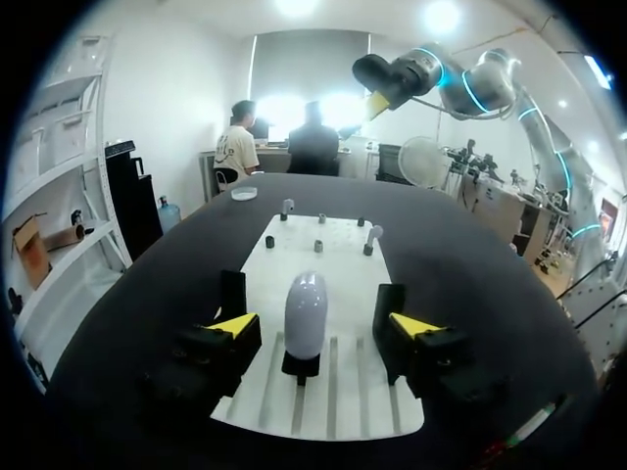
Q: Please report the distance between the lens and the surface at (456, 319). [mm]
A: 160 millimetres
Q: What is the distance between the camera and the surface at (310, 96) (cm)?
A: 218.3 centimetres
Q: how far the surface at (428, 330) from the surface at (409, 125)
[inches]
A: 112.9 inches
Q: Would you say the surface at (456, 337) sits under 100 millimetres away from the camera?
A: Yes
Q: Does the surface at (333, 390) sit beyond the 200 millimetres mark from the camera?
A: No
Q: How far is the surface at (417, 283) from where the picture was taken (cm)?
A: 21.1 centimetres
